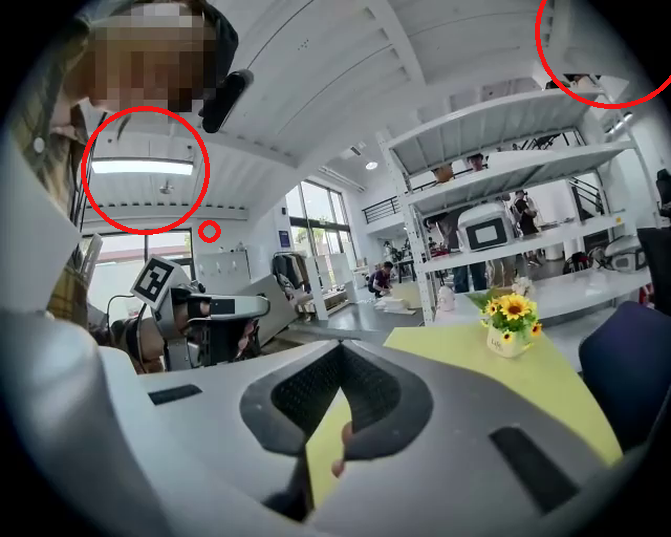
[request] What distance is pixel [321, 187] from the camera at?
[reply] 5.96 metres.
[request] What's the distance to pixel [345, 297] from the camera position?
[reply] 3.65 metres.
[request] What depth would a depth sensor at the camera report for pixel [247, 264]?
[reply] 2.84 metres.
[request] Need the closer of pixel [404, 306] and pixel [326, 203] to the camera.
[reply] Pixel [404, 306].
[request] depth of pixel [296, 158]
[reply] 2.13 metres.
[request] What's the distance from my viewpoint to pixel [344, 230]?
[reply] 6.40 metres.
